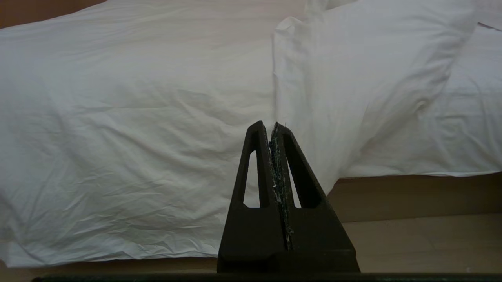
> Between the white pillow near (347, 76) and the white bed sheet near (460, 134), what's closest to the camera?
Closer: the white pillow
